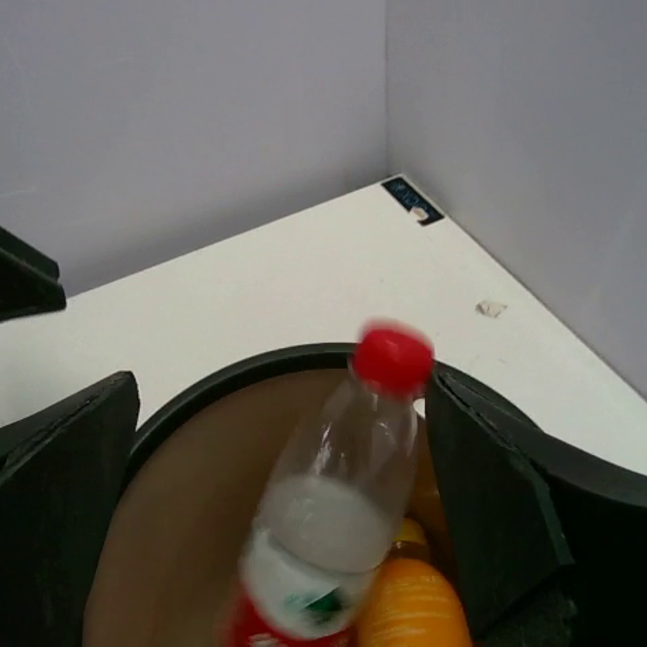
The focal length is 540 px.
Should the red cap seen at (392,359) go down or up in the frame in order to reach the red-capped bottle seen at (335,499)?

Down

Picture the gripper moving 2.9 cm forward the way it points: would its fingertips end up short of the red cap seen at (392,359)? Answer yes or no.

Yes

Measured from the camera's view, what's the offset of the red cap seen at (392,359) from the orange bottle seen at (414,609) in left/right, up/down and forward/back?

2.3 cm left, then 13.5 cm up, then 6.9 cm back

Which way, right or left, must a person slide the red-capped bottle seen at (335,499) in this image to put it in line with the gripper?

Left

